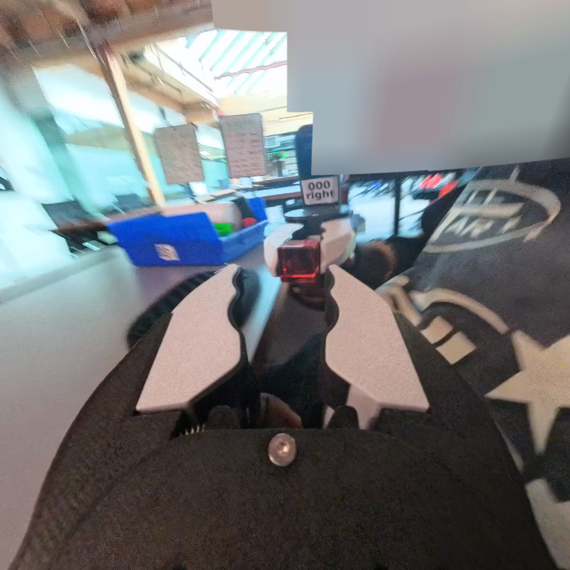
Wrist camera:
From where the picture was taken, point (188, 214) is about 0.42 m away.
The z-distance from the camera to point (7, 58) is 3.73 m.
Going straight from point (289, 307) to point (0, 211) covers 5.80 m.
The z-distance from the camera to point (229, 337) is 0.08 m.
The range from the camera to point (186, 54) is 4.93 m.
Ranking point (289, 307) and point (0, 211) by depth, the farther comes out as point (0, 211).
